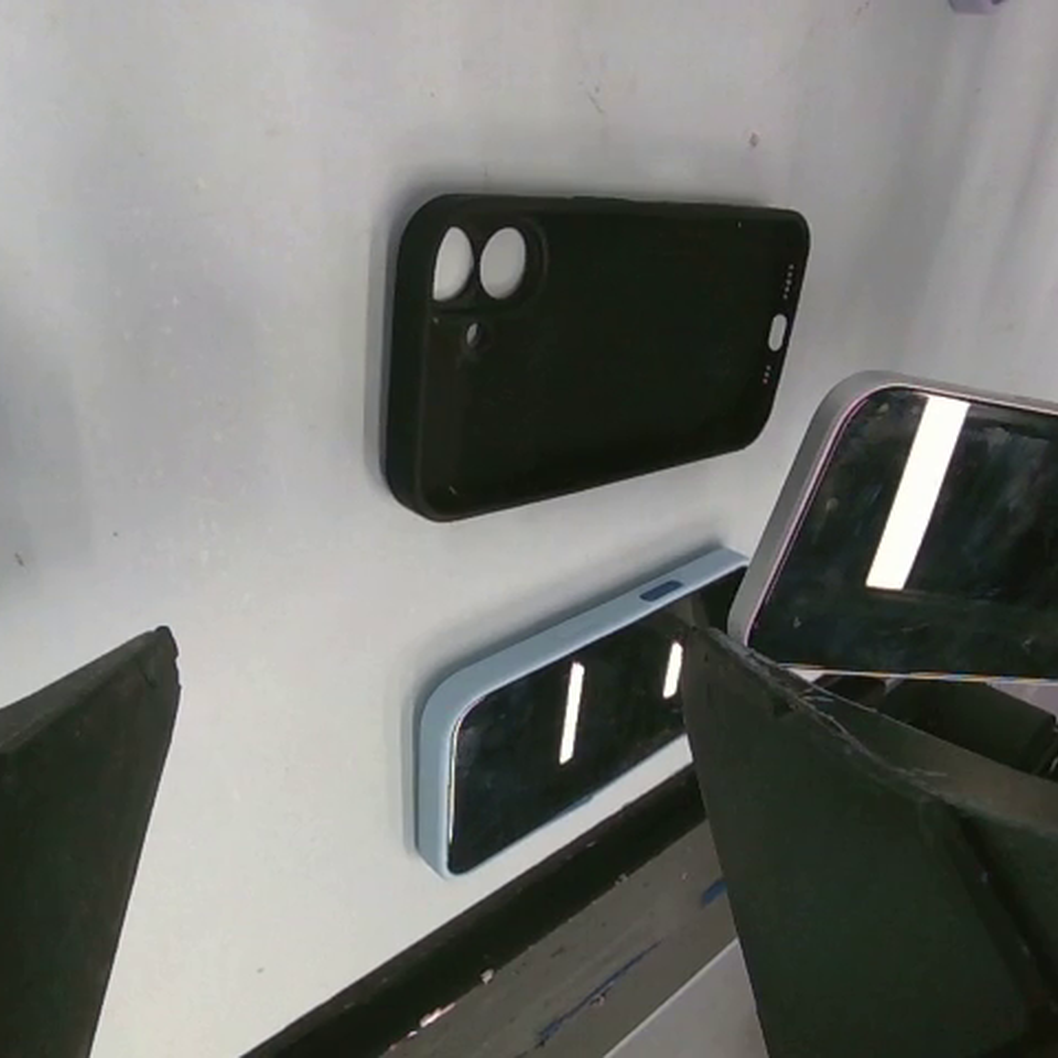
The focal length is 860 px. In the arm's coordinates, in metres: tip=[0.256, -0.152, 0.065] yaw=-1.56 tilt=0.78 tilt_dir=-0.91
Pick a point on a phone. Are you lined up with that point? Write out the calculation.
Phone: at (948, 534)
Going straight down, the gripper lands at: (264, 530)
Error right in the picture ≈ 0.123 m
Error up in the picture ≈ -0.003 m
Picture right, in the arm's axes = (cos(yaw), sin(yaw)) = (cos(-1.56), sin(-1.56)) = (0.011, -1.000)
Picture up, in the arm's axes = (-sin(yaw), cos(yaw)) = (1.000, 0.011)
Move = error right × picture right + error up × picture up = 0.123 × (0.011, -1.000) + (-0.003) × (1.000, 0.011) = (-0.002, -0.123) m
Target = tip + move = (0.256, -0.152) + (-0.002, -0.123) = (0.254, -0.275) m
Length of the move = √((-0.002)² + (-0.123)²) = 0.123 m
Lined up (within 0.02 m)? 0.123 ≥ 0.02, so no
